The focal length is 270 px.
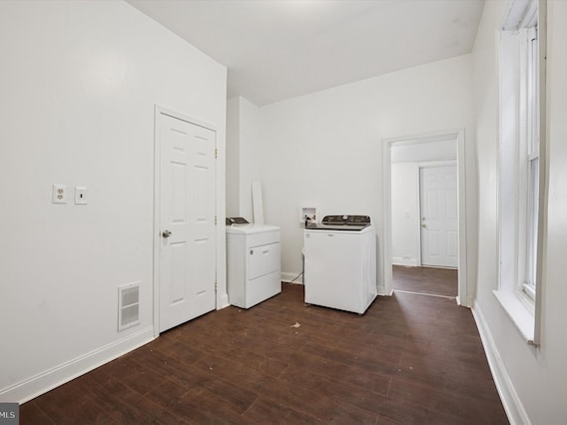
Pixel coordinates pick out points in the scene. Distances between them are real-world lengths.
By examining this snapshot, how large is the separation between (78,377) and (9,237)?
1018 millimetres

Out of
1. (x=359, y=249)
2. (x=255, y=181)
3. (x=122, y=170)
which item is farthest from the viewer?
(x=255, y=181)

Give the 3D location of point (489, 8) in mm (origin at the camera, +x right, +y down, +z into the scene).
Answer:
(1585, -1577, 2185)

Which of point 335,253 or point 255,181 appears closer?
point 335,253

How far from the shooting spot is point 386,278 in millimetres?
3536

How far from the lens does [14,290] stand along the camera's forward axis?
4.97 ft

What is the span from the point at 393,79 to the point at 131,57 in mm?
2979

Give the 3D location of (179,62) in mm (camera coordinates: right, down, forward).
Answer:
(-1021, -1463, 2592)

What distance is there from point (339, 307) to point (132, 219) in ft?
7.31

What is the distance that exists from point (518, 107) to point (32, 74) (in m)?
3.03

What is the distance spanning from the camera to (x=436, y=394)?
165 centimetres

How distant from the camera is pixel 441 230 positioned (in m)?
5.55

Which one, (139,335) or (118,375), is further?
(139,335)

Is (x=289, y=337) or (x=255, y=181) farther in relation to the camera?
(x=255, y=181)

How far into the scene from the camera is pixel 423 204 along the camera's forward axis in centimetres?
572

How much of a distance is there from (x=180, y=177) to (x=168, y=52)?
116 cm

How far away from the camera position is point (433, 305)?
10.4 ft

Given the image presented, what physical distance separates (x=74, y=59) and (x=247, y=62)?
1832mm

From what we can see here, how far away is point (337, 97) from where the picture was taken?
12.6ft

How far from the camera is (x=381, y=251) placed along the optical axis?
3535mm

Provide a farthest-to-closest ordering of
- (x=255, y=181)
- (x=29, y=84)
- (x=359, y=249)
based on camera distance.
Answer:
(x=255, y=181) → (x=359, y=249) → (x=29, y=84)

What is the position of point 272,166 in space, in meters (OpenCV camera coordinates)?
(-0.19, -0.74, 4.34)

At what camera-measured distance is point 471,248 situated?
309 cm
